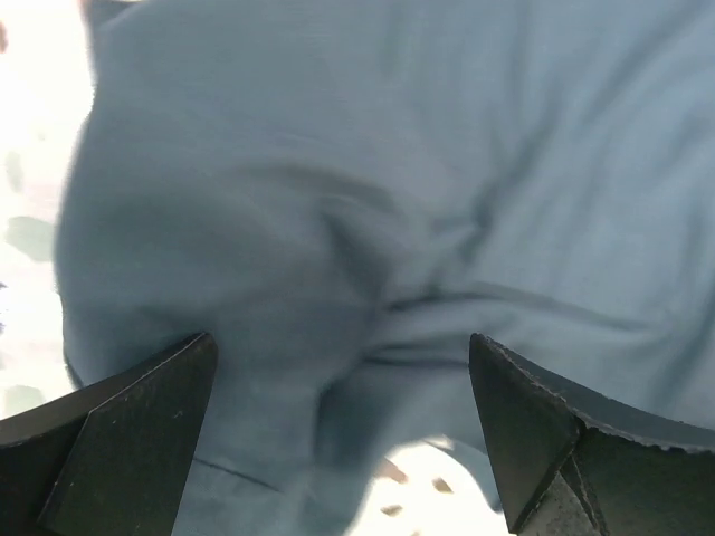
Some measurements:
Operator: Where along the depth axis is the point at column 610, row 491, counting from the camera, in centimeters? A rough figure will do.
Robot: 7 cm
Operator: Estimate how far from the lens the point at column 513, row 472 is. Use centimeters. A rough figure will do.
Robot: 11 cm
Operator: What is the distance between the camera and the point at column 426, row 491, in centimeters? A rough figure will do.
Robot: 24 cm
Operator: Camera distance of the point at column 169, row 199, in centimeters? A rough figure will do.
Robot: 15 cm
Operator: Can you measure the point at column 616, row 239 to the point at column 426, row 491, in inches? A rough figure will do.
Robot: 7 in
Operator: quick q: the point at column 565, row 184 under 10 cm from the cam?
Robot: no
